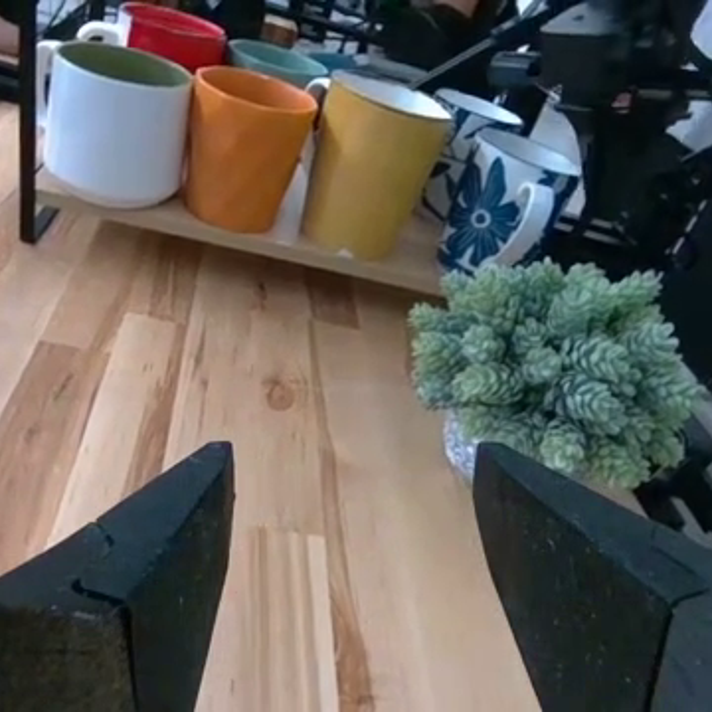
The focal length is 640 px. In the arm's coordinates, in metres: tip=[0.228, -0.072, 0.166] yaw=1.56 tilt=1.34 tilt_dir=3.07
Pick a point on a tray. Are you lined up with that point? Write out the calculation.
Tray: pixel (232, 232)
Spot straight below the gripper: below the image
Offset right in the image: about -0.035 m
Offset up in the image: about 0.380 m
Image right, in the arm's axes = (cos(yaw), sin(yaw)) = (cos(1.56), sin(1.56)) = (0.011, 1.000)
Image up, in the arm's axes = (-sin(yaw), cos(yaw)) = (-1.000, 0.011)
Move = offset right * image right + offset up * image up = -0.035 * (0.011, 1.000) + 0.380 * (-1.000, 0.011) = (-0.380, -0.031) m
New position = tip + move = (0.228, -0.072) + (-0.380, -0.031) = (-0.152, -0.103) m
Length of the move = sqrt((-0.380)^2 + (-0.031)^2) = 0.381 m
Lined up (within 0.02 m)? 0.381 >= 0.02, so no
